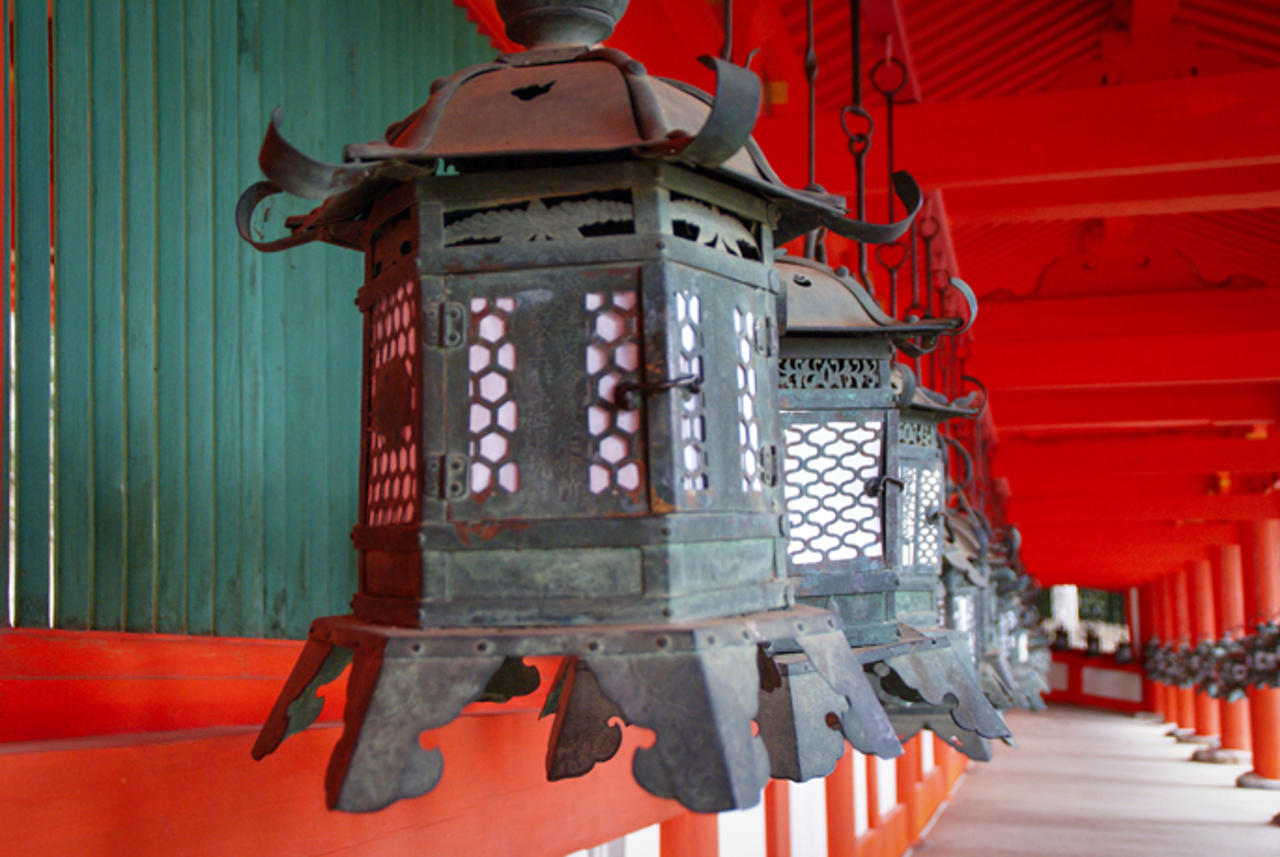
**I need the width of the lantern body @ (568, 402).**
About 23.1 cm.

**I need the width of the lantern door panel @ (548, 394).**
About 10.9 cm.

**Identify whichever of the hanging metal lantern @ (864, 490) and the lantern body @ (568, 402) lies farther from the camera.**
It would be the hanging metal lantern.

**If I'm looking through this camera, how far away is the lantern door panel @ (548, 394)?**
Estimated at 99.6 cm.

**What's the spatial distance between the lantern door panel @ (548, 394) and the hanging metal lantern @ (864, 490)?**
Looks like 39.2 cm.

